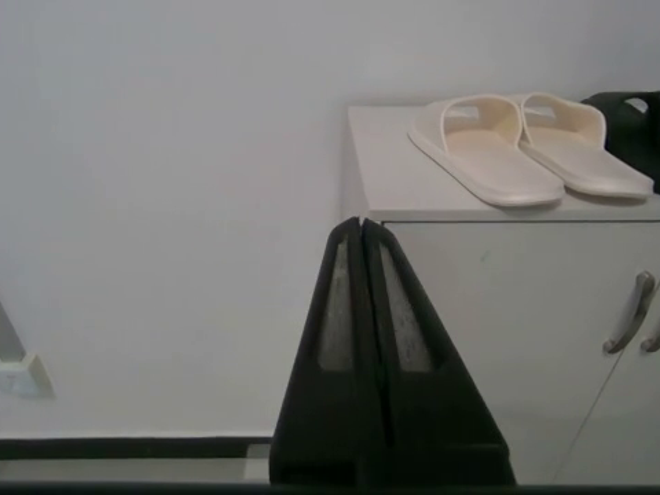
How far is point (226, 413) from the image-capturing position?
2.123 feet

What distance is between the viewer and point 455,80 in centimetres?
42.6

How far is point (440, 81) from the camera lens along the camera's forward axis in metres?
0.426

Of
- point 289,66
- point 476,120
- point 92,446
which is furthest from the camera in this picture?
point 92,446

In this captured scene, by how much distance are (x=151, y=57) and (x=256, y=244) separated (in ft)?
0.690

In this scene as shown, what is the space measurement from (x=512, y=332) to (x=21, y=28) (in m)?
0.468

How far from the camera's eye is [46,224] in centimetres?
47.3

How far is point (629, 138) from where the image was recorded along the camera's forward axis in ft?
1.036

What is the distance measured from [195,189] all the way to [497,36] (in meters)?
0.325

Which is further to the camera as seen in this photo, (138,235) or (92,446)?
(92,446)

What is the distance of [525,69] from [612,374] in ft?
0.926

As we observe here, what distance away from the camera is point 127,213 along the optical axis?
47.2 cm

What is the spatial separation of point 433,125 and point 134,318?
1.408 ft

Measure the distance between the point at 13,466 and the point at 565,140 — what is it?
2.794 feet

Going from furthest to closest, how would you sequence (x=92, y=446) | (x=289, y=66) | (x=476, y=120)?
(x=92, y=446) > (x=289, y=66) > (x=476, y=120)

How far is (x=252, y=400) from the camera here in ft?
2.087

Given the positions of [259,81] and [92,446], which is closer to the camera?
[259,81]

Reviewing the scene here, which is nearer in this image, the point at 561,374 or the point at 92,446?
the point at 561,374

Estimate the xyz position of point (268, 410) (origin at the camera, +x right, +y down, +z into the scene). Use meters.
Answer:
(-0.091, 0.239, 0.650)

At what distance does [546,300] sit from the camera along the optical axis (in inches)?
11.40

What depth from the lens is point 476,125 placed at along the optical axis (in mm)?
320

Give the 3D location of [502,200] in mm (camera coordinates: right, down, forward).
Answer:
(94, -26, 244)

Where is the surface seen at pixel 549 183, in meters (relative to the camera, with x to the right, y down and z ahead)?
(0.124, -0.036, 0.253)
